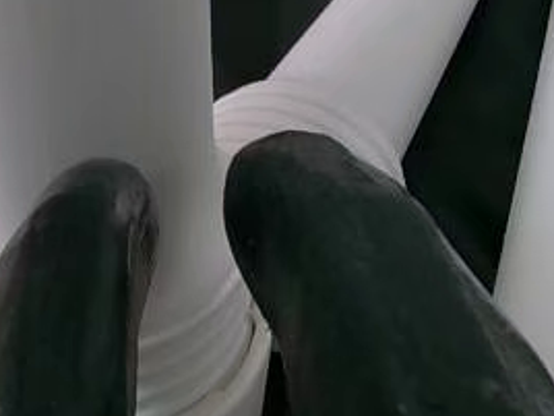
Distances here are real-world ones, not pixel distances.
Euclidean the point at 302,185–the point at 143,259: 0.018 m
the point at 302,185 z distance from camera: 0.083 m
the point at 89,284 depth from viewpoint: 0.069 m
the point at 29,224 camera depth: 0.076 m
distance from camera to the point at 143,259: 0.085 m
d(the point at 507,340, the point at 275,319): 0.021 m
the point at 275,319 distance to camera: 0.081 m
